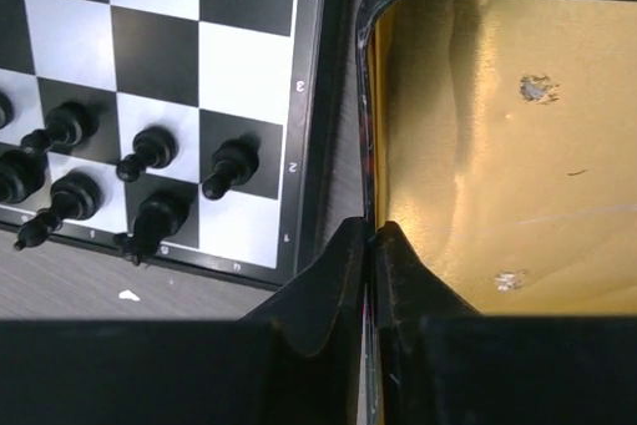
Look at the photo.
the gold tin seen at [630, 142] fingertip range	8.6 cm
